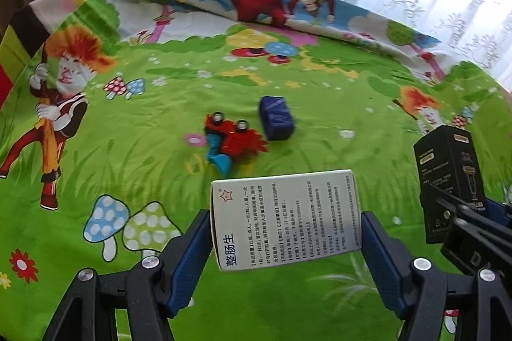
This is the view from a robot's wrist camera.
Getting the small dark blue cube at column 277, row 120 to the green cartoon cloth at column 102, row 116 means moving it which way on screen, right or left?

left

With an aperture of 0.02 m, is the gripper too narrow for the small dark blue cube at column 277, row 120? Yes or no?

yes

